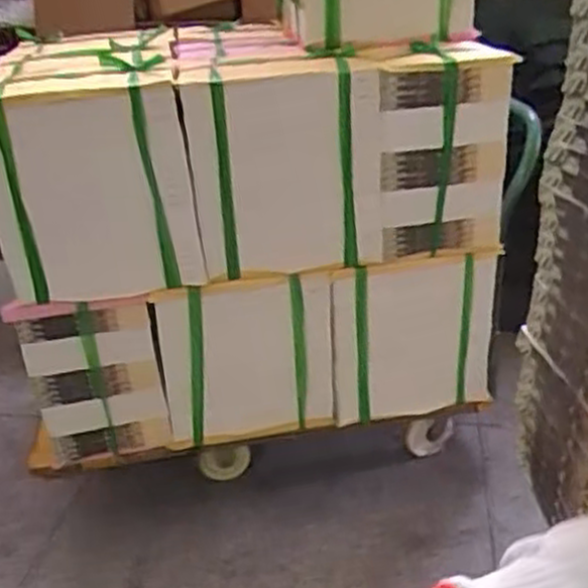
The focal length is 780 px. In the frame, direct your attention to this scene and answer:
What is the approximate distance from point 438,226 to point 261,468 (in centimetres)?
84.2

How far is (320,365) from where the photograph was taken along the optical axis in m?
1.777

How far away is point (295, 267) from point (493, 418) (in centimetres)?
76.9

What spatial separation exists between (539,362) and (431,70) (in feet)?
3.388

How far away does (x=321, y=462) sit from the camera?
2084mm

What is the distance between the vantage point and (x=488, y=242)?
167.7 centimetres

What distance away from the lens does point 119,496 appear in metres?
2.019

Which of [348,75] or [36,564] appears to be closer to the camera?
[348,75]

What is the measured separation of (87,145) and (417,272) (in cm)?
71.3

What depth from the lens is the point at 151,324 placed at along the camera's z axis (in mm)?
1651

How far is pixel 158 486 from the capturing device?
6.728ft

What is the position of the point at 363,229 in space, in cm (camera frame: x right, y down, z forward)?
(14.8, -13.4, 167.0)

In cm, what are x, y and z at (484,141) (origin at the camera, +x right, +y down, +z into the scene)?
(38.0, -30.1, 158.0)

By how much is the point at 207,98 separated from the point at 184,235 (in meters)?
0.263

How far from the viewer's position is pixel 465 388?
181.9cm

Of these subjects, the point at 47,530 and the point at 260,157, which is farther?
the point at 47,530

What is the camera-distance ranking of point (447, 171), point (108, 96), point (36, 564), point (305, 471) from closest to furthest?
point (108, 96)
point (447, 171)
point (36, 564)
point (305, 471)

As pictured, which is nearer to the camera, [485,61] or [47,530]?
[485,61]

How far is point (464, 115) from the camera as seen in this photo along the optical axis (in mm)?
1557

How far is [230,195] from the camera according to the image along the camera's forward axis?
1673mm

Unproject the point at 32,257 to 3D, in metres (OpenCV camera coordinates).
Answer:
(-0.521, -0.069, 1.624)

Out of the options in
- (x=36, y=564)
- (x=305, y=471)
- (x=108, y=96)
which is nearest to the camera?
(x=108, y=96)

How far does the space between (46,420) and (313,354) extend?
0.596 meters
